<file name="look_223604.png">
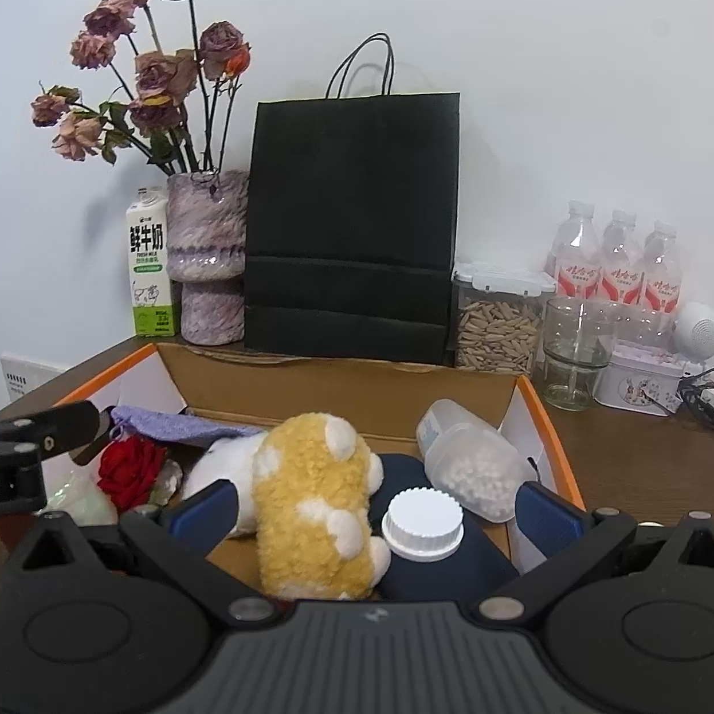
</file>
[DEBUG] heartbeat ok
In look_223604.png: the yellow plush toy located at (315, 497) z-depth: 184 millimeters.
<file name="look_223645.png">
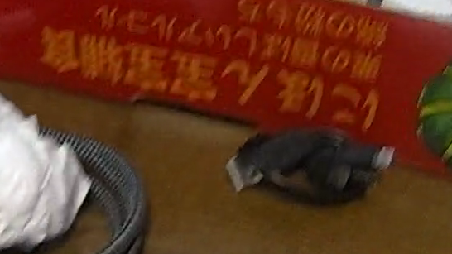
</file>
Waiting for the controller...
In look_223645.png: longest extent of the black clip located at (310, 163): 57 millimeters.
